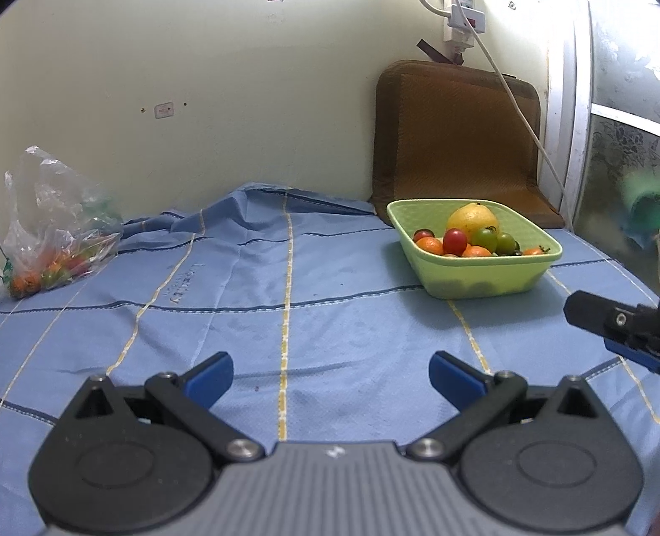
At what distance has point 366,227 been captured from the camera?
0.46 meters

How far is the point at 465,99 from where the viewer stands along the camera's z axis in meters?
0.45

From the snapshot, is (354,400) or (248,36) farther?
(248,36)

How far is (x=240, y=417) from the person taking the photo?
0.18 meters

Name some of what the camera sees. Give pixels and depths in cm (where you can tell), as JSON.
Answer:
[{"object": "large yellow citrus fruit", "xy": [473, 218], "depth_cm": 31.9}, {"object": "crumpled clear plastic bag", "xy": [55, 229]}]

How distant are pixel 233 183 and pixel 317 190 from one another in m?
0.14

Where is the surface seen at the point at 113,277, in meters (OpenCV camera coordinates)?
(-0.299, 0.010, 0.358)

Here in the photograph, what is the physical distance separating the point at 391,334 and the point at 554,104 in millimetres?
625

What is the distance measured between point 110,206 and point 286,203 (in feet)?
1.00

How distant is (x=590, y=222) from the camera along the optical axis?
49.9cm

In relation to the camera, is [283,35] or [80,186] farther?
[283,35]

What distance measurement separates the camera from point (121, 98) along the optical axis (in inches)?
15.01

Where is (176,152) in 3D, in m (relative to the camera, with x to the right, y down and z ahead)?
(-0.256, -0.195, 0.453)

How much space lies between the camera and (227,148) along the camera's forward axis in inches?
18.48

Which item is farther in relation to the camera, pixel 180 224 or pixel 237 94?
pixel 180 224

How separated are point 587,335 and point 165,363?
38.7 centimetres

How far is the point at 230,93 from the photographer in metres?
0.42

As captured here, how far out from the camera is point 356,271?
34.3 centimetres
